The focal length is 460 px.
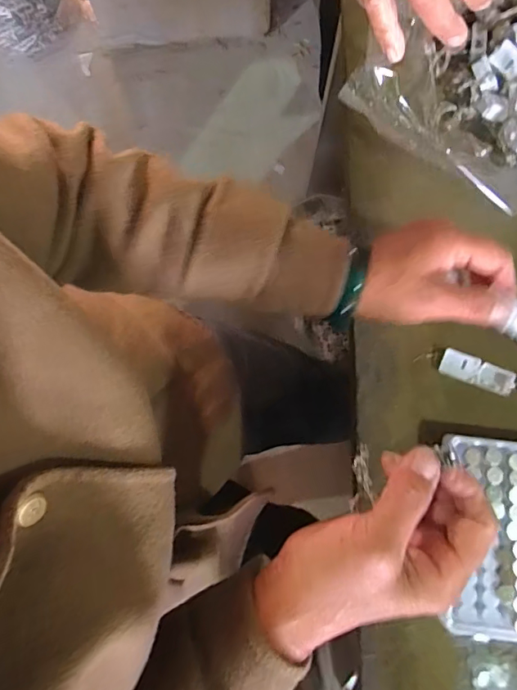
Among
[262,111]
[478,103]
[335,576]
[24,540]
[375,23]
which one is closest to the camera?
[24,540]

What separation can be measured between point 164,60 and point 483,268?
47.18 inches

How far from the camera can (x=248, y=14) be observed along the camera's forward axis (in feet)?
3.508

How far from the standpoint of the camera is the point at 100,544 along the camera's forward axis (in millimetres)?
241

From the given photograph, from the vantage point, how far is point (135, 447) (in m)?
0.260

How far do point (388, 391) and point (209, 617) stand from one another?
204 mm

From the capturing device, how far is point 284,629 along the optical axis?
0.257 m

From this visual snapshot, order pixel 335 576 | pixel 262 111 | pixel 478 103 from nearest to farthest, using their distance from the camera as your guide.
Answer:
pixel 335 576 → pixel 478 103 → pixel 262 111

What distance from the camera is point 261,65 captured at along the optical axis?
1.139 meters

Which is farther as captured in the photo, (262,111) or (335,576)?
(262,111)

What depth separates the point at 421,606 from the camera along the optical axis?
0.249m

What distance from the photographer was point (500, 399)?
0.380 metres

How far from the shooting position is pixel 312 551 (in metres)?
0.263

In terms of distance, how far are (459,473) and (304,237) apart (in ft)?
0.546

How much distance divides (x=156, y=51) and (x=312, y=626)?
1.329 meters

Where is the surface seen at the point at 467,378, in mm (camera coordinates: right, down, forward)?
(165, 23, 369)

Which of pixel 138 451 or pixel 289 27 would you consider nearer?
pixel 138 451

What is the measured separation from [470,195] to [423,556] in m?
0.291

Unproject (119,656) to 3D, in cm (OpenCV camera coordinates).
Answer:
(-6.7, 14.6, 23.8)

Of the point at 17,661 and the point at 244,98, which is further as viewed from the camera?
the point at 244,98

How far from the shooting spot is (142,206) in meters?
0.289

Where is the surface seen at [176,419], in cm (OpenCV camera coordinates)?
(-7.3, 6.3, 42.1)
